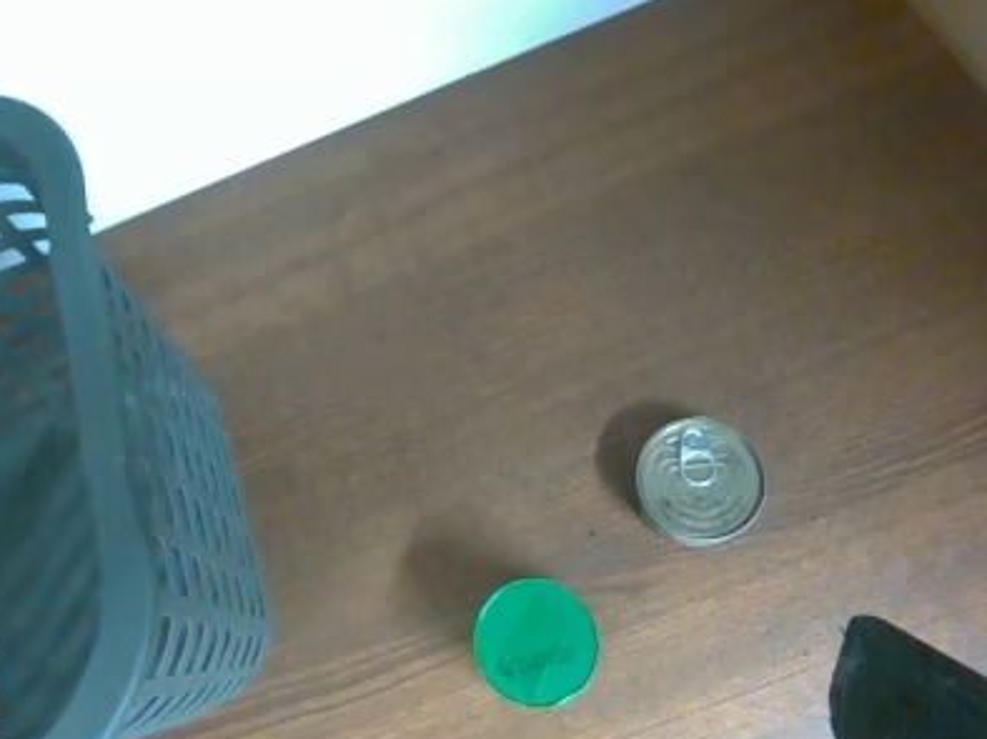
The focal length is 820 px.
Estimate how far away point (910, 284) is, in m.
0.546
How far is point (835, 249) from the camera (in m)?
0.564
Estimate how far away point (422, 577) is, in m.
0.531
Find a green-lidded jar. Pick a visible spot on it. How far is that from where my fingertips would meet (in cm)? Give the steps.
Where the fingertips would meet: at (416, 661), depth ≈ 9.5 cm
Green-lidded jar: at (539, 645), depth ≈ 42.6 cm
Ahead = object depth - fingertip depth = 42.6 - 9.5 = 33.1 cm
Right of the fingertips ≈ 6.4 cm
Down from the fingertips ≈ 11.3 cm
Distance = √(ahead² + right² + down²) = √(33.1² + 6.4² + 11.3²) = 35.6 cm
